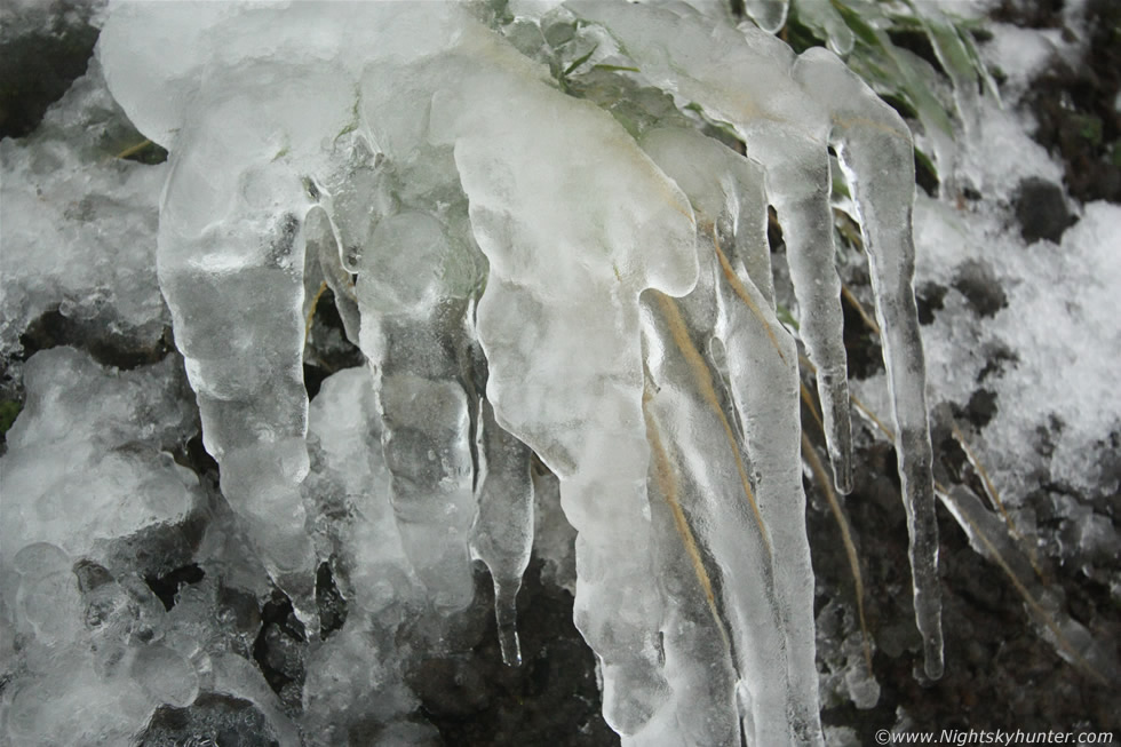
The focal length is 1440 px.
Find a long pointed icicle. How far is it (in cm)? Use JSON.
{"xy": [569, 320], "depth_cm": 47.5}
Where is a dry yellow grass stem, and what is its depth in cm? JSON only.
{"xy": [990, 548], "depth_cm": 63.8}
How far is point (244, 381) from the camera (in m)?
0.51
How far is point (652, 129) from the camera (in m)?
0.53
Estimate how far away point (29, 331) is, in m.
0.57
